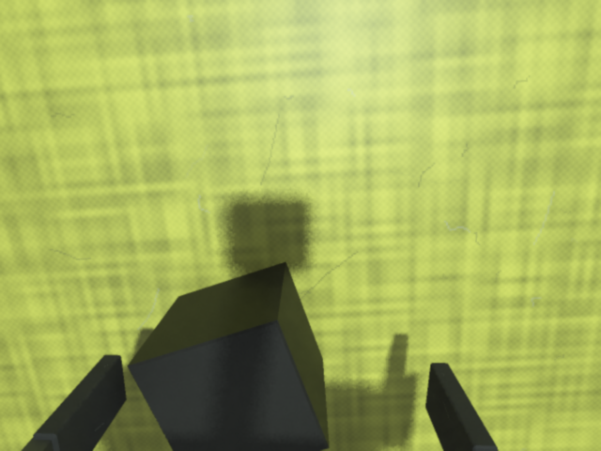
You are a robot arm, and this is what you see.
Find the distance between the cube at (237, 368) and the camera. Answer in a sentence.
From the lens, the cube at (237, 368) is about 117 mm away.
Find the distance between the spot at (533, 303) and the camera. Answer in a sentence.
From the lens, the spot at (533, 303) is about 164 mm away.
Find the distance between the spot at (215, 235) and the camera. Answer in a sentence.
From the lens, the spot at (215, 235) is about 158 mm away.
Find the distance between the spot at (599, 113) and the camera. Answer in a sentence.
From the lens, the spot at (599, 113) is about 143 mm away.
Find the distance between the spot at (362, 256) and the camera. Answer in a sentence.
From the lens, the spot at (362, 256) is about 160 mm away.
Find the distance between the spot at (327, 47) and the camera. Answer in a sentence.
From the lens, the spot at (327, 47) is about 138 mm away.
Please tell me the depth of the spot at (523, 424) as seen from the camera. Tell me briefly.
The scene depth at the spot at (523, 424) is 181 mm.
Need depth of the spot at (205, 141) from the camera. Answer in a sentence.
By my estimate, the spot at (205, 141) is 148 mm from the camera.
